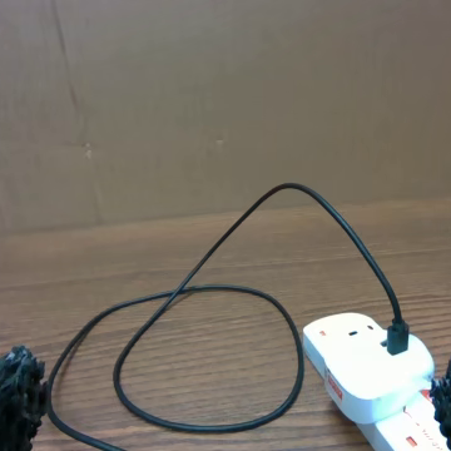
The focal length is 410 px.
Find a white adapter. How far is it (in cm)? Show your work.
Pixel: (375, 381)
Endpoints: (334, 402), (415, 337)
Span in pixels = sqrt((415 - 334)^2 + (402 - 337)^2) = 104 px
Physical span: about 7.0 cm
Distance from the camera = focal length * physical span / span in pixels = 410 * 7.0 / 104 = 27.6 cm
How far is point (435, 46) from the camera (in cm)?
57.2
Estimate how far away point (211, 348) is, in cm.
36.9
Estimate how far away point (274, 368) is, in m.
0.343
